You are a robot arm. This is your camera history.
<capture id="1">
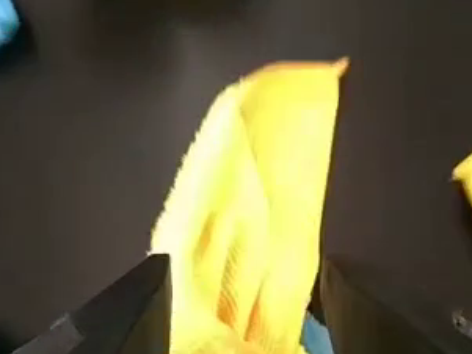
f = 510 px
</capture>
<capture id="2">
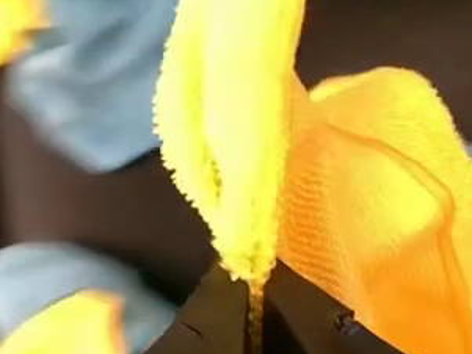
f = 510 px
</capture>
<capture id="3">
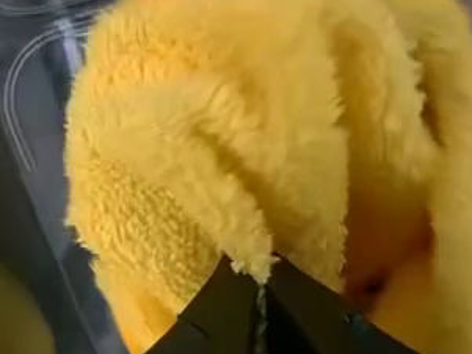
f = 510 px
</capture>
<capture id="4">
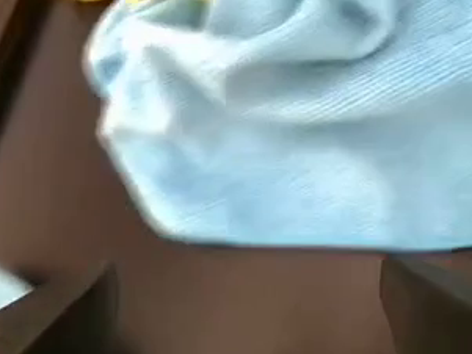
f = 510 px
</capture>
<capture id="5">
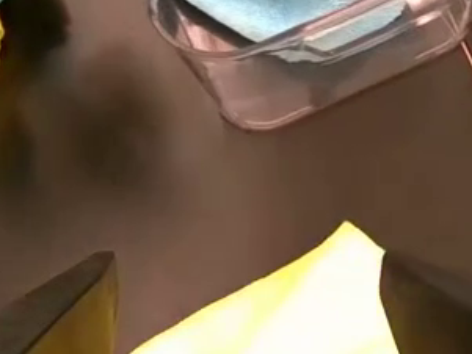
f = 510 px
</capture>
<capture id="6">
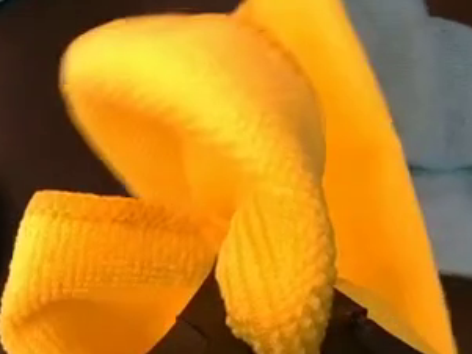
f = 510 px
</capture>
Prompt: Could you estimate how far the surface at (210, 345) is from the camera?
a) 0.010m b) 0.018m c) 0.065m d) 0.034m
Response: c)

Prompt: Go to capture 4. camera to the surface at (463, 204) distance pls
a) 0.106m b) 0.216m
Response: b)

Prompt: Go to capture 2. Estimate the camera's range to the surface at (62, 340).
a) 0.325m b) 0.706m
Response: a)

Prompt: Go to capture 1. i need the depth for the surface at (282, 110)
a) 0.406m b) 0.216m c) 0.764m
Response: b)

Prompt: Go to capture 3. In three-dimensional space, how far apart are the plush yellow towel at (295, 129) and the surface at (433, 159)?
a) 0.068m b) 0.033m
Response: b)

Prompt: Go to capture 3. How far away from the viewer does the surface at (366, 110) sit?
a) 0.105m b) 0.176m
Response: a)

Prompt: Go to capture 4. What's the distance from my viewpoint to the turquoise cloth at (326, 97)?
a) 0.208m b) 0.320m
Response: a)

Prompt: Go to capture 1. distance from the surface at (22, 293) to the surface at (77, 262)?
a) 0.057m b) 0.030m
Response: b)

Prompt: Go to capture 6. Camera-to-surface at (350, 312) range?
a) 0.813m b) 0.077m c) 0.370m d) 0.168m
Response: b)

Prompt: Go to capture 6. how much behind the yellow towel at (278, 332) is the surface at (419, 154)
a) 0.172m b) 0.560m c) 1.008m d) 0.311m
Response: a)

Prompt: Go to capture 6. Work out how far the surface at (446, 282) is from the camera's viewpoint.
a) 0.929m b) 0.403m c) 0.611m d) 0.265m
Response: d)

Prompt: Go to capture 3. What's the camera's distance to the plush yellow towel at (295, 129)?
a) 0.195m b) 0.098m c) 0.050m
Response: b)

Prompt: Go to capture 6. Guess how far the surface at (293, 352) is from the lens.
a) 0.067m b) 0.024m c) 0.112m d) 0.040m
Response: a)

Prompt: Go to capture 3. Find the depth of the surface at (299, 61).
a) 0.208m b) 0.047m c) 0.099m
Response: c)

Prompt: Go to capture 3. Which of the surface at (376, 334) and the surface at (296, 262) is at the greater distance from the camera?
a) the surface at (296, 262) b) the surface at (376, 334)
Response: a)

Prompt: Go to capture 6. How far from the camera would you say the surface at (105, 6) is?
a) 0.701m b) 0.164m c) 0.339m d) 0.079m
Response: c)

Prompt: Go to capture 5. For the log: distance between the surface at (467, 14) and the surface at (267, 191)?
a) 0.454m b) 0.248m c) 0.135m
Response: c)

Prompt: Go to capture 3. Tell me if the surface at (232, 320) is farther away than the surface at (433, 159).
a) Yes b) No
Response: b)

